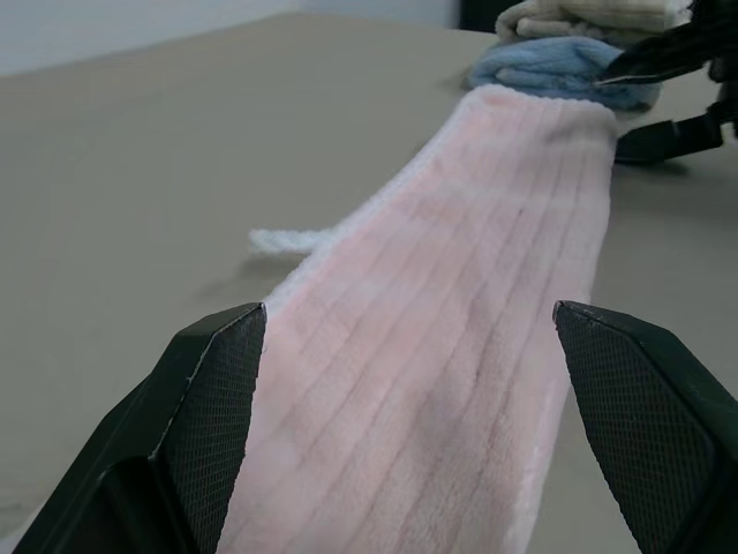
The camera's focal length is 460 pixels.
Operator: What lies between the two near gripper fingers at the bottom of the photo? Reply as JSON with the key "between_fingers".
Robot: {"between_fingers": "pink cloth"}
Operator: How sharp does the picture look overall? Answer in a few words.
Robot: Somewhat soft and slightly blurry
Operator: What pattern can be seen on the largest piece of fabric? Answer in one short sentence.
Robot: It has ribbed lines running along its length.
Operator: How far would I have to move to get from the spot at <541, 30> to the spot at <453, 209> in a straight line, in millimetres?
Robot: 287 mm.
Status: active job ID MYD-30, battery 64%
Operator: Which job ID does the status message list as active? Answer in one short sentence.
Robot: The active job ID is MYD-30.
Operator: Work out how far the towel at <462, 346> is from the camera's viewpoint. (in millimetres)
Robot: 169 mm.
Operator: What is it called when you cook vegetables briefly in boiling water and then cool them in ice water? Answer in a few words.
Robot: Blanching
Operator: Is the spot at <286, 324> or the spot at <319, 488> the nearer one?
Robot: The spot at <319, 488>.
